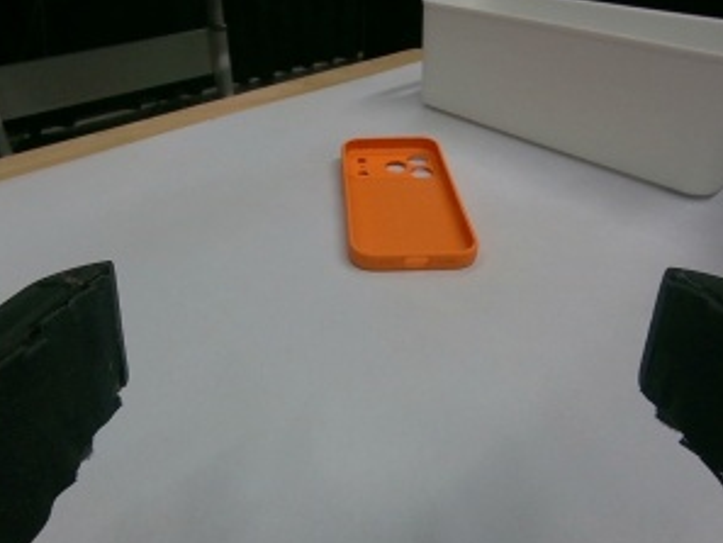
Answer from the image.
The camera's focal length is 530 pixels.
Of the spot at pixel (27, 500) and the white bin @ (607, 76), the camera is farther from the white bin @ (607, 76).
Between the spot at pixel (230, 88) and the spot at pixel (590, 405), the one lying at greater depth is the spot at pixel (230, 88).
Measured from the camera, the spot at pixel (278, 62) sits behind the spot at pixel (220, 332) by 224.4 cm.
Measured from the camera, the spot at pixel (142, 325) is 26.1 cm away.
By my estimate, the spot at pixel (677, 149) is 36.3 cm from the camera.
Straight-line distance, the spot at pixel (230, 88) to the spot at pixel (278, 62): 71.5 cm.
